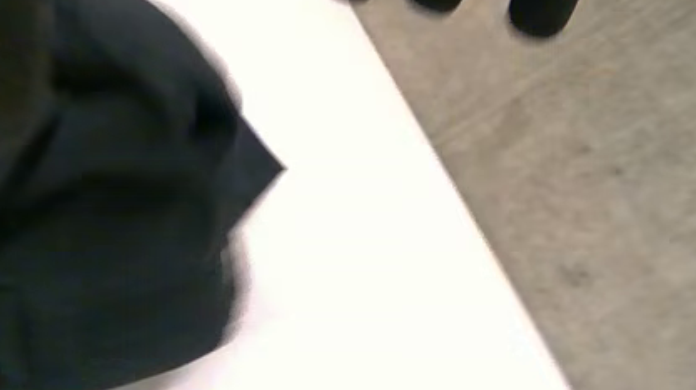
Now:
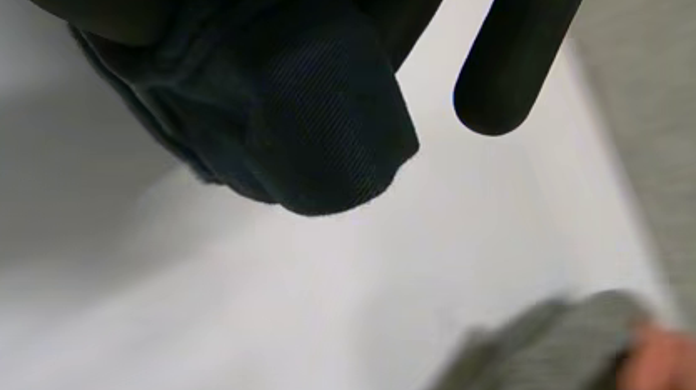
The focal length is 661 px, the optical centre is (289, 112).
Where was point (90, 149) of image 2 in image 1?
out of view
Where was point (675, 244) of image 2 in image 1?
out of view
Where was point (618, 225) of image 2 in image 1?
out of view
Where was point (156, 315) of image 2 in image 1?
out of view
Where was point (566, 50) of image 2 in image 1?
[551, 360]
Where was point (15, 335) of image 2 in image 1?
out of view
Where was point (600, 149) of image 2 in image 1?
out of view
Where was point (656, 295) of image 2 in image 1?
out of view
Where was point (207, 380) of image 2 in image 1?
out of view
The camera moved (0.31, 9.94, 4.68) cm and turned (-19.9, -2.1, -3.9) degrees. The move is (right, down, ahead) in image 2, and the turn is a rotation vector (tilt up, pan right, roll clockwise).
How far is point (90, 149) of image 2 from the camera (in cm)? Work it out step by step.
Same point in image 1: out of view, so can't triangulate
Depth by eye ≈ 29.1 cm
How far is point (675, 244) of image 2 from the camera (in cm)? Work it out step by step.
Same point in image 1: out of view, so can't triangulate
Depth by eye ≈ 69.3 cm
